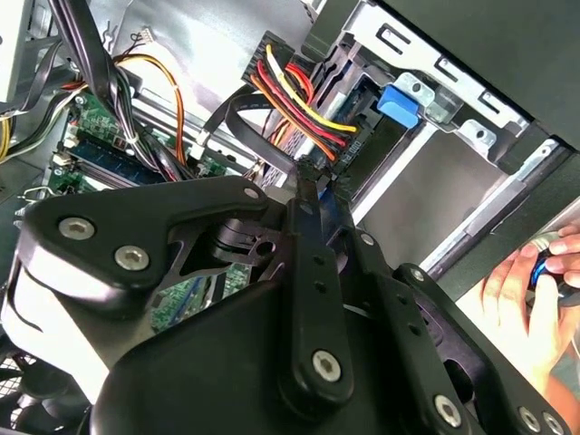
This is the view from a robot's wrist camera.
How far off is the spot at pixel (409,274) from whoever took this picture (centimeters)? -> About 11.7 centimeters.
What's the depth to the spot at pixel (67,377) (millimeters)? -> About 322 millimeters.
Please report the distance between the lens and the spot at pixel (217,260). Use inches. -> About 4.4 inches.
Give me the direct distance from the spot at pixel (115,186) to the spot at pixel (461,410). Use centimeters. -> About 29.0 centimeters.
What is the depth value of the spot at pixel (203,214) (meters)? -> About 0.092 meters.
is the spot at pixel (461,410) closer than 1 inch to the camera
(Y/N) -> N.
